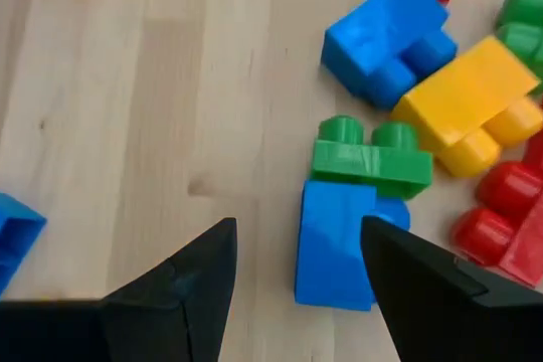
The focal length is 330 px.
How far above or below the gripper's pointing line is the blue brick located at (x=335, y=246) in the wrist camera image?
Down by 3.3 cm

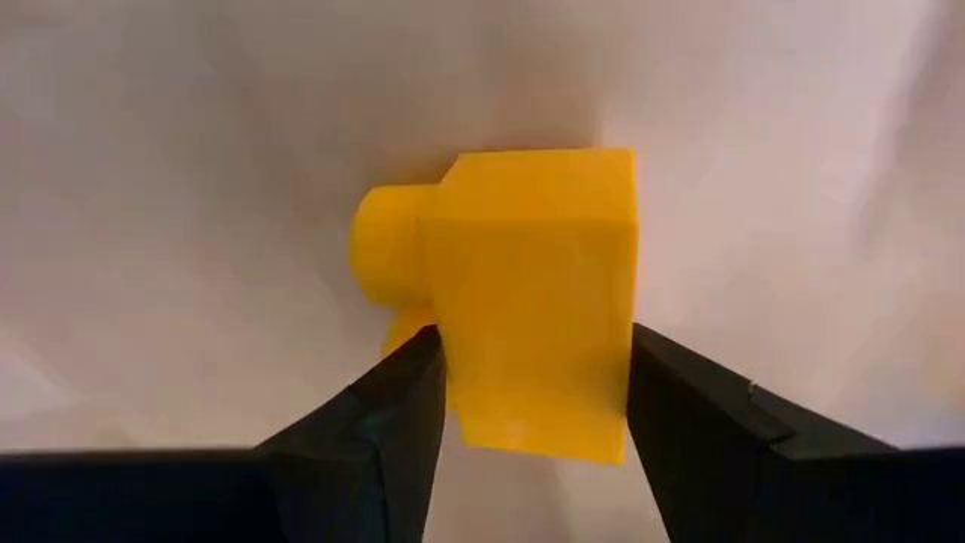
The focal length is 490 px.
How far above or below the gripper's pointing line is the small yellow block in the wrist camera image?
Up by 2.1 cm

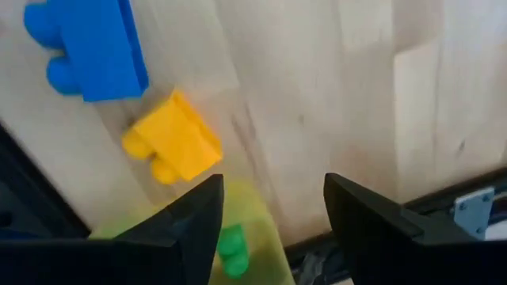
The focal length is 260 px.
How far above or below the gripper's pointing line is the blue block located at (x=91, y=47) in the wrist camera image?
Up by 5.5 cm

